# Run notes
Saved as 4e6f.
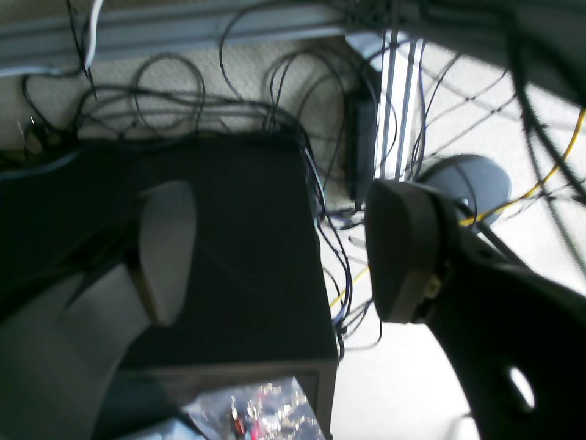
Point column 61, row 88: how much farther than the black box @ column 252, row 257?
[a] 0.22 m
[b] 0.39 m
a
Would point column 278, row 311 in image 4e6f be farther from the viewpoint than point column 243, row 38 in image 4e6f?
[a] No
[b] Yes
a
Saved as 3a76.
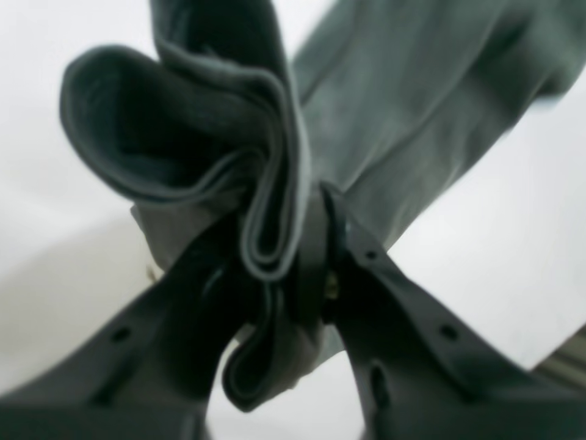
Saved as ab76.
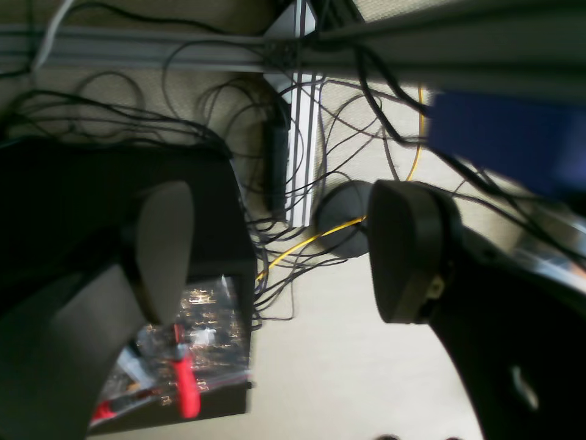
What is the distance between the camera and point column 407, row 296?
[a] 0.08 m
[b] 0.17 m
a
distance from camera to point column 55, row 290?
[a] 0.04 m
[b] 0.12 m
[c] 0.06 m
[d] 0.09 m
c
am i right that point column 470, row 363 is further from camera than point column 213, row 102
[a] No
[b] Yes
a
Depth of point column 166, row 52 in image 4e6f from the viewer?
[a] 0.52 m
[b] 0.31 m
a
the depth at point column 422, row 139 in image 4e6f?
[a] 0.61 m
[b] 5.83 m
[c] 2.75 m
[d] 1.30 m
a
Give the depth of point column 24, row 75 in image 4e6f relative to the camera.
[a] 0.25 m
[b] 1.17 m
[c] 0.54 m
c
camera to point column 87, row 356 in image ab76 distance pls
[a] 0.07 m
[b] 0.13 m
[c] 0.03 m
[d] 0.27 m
a
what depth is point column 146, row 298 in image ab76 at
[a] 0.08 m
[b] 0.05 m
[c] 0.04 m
a
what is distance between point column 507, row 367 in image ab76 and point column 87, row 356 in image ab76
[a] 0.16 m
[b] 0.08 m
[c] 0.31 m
b
